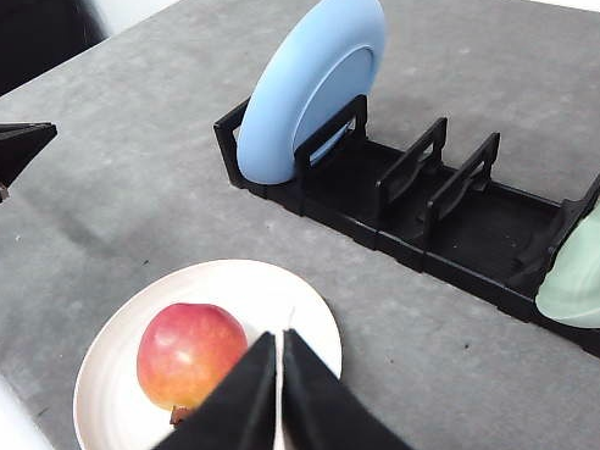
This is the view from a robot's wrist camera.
extra depth of the spot at pixel <433, 357> over the spot at pixel <256, 412>: 325 millimeters
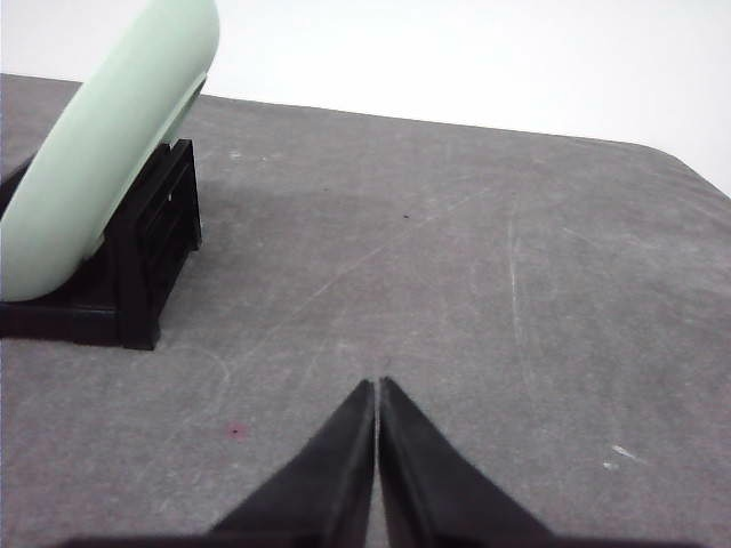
extra depth of the spot at pixel <169, 303> over the spot at pixel <459, 518>: 250 millimeters
